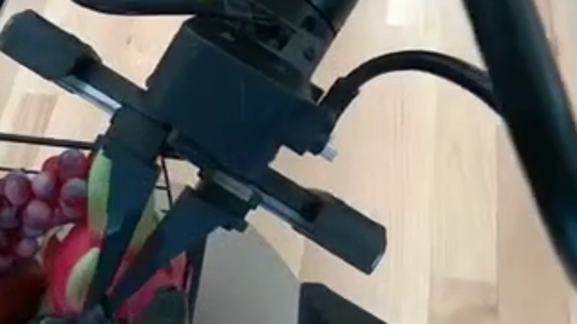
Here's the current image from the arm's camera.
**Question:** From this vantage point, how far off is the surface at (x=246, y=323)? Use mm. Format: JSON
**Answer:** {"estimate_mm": 421}

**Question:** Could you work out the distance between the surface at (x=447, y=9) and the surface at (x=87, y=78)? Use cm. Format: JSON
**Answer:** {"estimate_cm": 43.0}

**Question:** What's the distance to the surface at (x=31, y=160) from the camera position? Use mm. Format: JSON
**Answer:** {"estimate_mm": 482}

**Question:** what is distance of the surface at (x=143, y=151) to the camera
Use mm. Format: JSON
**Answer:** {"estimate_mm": 247}

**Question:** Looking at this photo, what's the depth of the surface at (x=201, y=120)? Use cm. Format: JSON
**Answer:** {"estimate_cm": 20.6}

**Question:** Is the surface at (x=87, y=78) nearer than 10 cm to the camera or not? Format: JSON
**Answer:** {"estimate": false}

